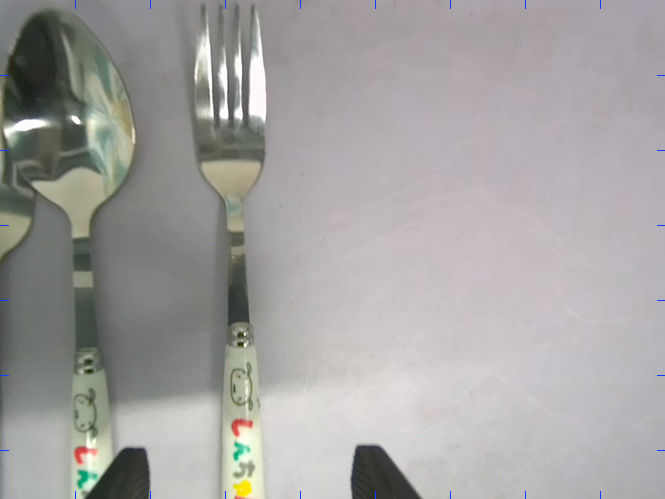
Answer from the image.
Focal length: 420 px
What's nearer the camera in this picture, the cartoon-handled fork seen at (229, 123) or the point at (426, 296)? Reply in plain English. The cartoon-handled fork seen at (229, 123), it seems.
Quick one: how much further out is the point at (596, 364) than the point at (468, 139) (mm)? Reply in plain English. The point at (596, 364) is farther by 29 millimeters.
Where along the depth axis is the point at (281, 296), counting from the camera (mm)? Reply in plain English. It's roughly 150 millimeters from the lens.
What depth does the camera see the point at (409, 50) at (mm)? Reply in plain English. About 154 millimeters from the camera.
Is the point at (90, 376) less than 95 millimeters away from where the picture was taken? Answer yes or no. no
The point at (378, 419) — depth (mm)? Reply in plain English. Estimated at 167 millimeters.
